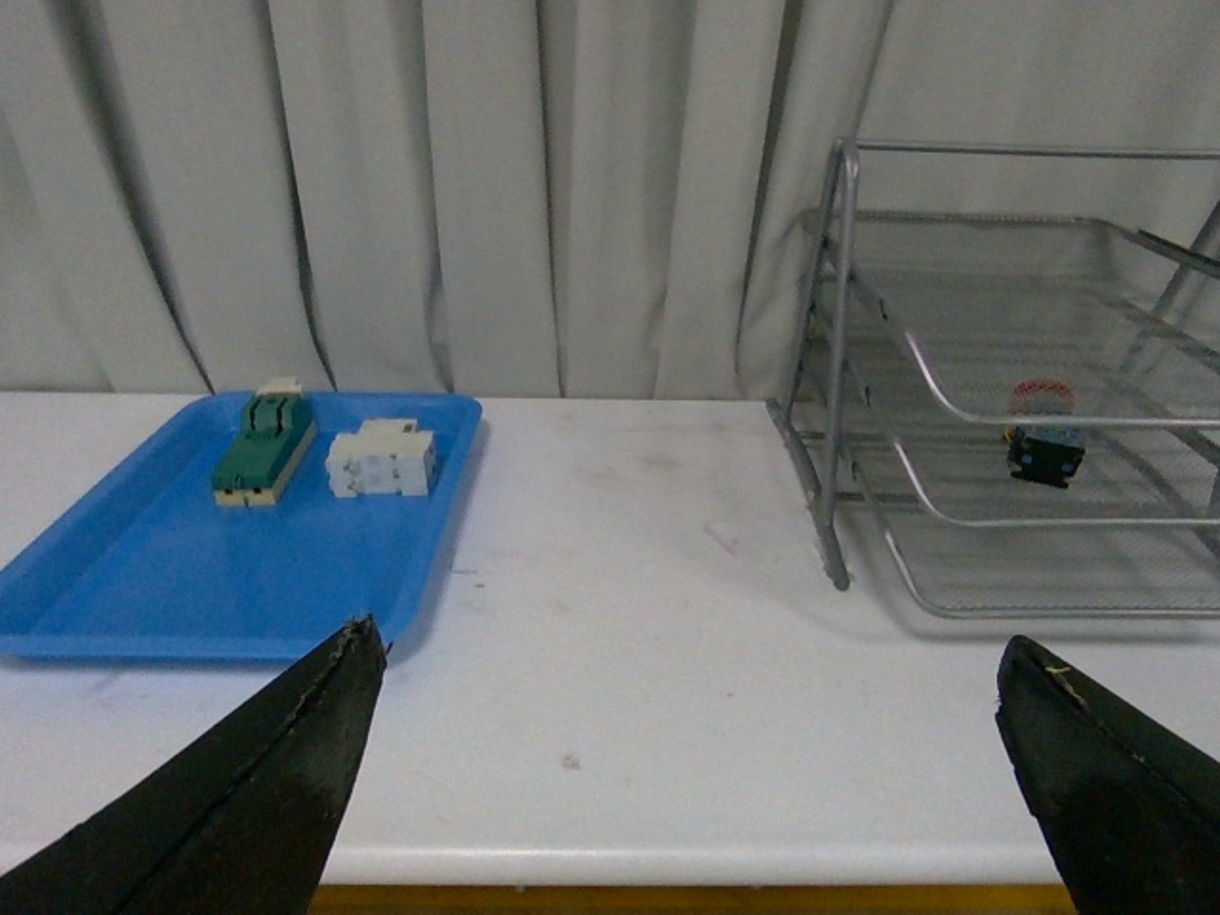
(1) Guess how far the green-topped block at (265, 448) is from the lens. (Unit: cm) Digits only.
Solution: 58.9
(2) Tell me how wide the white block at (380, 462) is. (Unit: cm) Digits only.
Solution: 8.0
